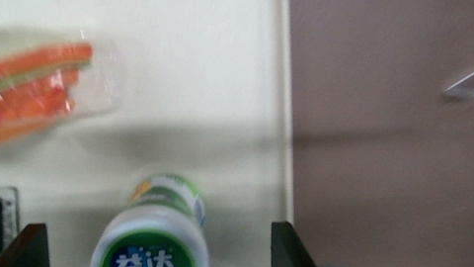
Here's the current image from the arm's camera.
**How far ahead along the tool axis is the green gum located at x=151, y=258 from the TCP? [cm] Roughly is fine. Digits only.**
1

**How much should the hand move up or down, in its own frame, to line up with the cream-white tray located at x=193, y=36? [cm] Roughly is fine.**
8 up

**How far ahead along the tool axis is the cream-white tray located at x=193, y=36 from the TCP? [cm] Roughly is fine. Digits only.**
10

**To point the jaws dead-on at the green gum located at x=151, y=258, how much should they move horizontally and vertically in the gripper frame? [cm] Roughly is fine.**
1 left / 2 down

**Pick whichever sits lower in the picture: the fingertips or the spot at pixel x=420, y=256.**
the spot at pixel x=420, y=256

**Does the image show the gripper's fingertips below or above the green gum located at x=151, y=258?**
above

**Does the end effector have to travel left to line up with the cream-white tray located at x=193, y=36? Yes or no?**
no

